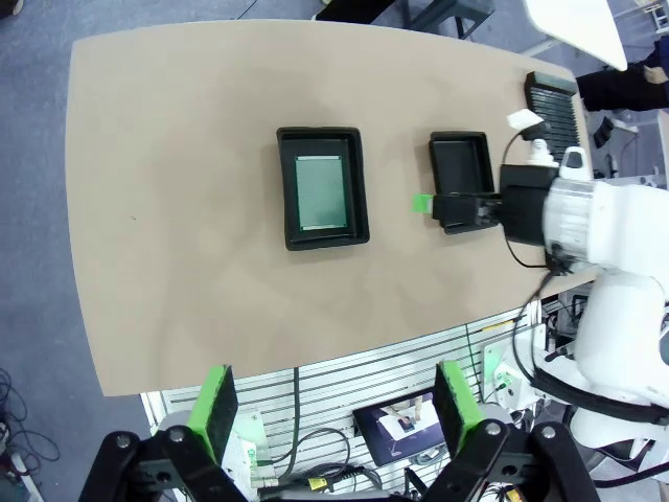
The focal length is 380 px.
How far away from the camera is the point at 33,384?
116.0cm

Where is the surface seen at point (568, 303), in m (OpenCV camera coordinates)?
(1.423, 0.292, 1.976)

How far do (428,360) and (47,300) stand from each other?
139.8 cm

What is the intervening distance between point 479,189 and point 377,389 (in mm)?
493

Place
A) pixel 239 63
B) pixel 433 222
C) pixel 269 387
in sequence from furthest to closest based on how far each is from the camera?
pixel 269 387
pixel 433 222
pixel 239 63

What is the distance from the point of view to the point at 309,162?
597 mm

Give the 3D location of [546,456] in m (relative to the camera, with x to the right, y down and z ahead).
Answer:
(0.058, 0.055, 0.082)

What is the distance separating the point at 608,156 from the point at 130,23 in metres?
3.145

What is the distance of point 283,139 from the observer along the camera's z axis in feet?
1.887

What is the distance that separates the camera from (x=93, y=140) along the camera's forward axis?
47.9 cm

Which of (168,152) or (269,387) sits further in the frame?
(269,387)

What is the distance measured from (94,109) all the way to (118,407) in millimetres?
1297

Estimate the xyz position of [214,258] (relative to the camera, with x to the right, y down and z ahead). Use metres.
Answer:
(-0.183, 0.005, 0.558)

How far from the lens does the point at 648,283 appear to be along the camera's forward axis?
0.276 metres

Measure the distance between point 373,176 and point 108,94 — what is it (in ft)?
1.532

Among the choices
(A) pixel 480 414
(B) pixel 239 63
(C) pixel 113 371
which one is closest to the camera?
(A) pixel 480 414

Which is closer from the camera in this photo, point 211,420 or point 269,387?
point 211,420

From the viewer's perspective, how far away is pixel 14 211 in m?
1.099

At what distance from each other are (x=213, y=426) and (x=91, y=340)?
1.722ft

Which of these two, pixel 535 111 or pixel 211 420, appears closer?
pixel 211 420

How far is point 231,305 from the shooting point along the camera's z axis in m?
0.571

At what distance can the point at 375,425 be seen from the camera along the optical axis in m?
0.773

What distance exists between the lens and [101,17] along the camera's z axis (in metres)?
1.132
